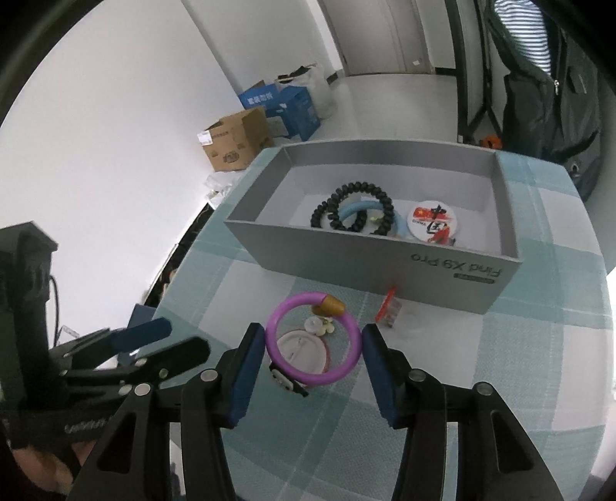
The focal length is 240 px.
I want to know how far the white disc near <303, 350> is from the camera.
15.2 centimeters

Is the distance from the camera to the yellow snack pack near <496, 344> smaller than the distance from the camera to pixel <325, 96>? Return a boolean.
no yellow snack pack in view

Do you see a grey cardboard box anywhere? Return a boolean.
true

